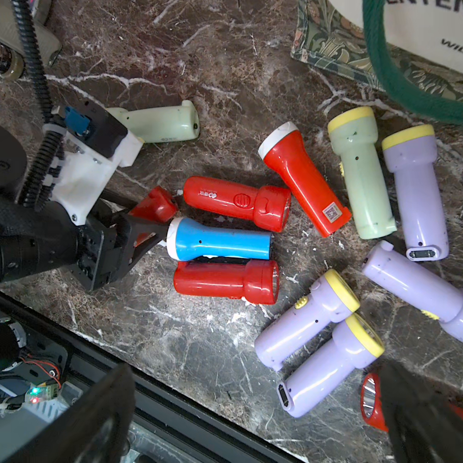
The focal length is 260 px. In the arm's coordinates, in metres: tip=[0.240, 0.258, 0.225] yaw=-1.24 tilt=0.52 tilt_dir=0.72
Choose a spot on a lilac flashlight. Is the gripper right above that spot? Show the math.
Lilac flashlight: pixel (331, 303)
Where the gripper would land: (296, 279)
Error right in the picture ≈ 0.037 m
Error up in the picture ≈ -0.013 m
Picture right, in the arm's axes = (cos(yaw), sin(yaw)) = (cos(-1.24), sin(-1.24)) = (0.325, -0.946)
Picture up, in the arm's axes = (-sin(yaw), cos(yaw)) = (0.946, 0.325)
Move = error right * picture right + error up * picture up = 0.037 * (0.325, -0.946) + (-0.013) * (0.946, 0.325) = (0.000, -0.039) m
New position = tip + move = (0.240, 0.258) + (0.000, -0.039) = (0.240, 0.219) m
Distance to move = sqrt(0.000^2 + (-0.039)^2) = 0.039 m
Lined up (within 0.02 m)? 0.039 >= 0.02, so no
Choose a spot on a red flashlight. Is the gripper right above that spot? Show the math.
Red flashlight: pixel (220, 196)
Where the gripper would land: (296, 279)
Error right in the picture ≈ -0.080 m
Error up in the picture ≈ 0.087 m
Picture right, in the arm's axes = (cos(yaw), sin(yaw)) = (cos(-1.24), sin(-1.24)) = (0.325, -0.946)
Picture up, in the arm's axes = (-sin(yaw), cos(yaw)) = (0.946, 0.325)
Move = error right * picture right + error up * picture up = -0.080 * (0.325, -0.946) + 0.087 * (0.946, 0.325) = (0.056, 0.104) m
New position = tip + move = (0.240, 0.258) + (0.056, 0.104) = (0.296, 0.362) m
Distance to move = sqrt(0.056^2 + 0.104^2) = 0.118 m
Lined up (within 0.02 m)? 0.118 >= 0.02, so no
